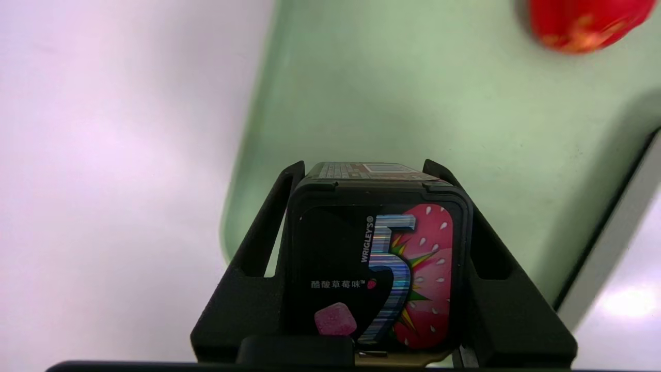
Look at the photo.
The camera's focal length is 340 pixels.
(1) What's the depth to pixel <595, 17>?
Solution: ~4.6 inches
(2) What's the depth to pixel <444, 62>?
Solution: ~6.3 inches
(3) What's the depth to pixel <36, 221>?
Solution: ~8.9 inches
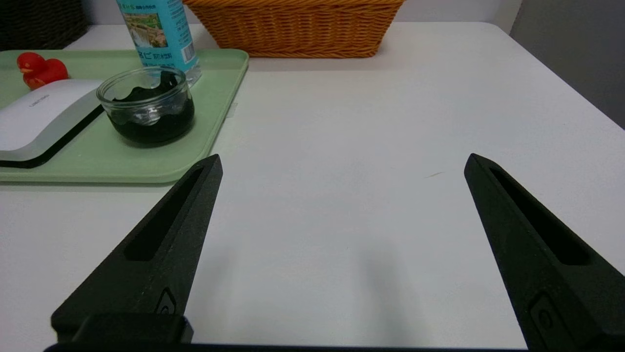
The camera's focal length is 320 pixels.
(4) What's the depth to pixel <281, 260>?
Solution: ~8.2 inches
(5) What's the depth to pixel <212, 189>?
Solution: ~4.4 inches
(6) What's the depth to pixel <505, 313>?
Solution: ~7.0 inches
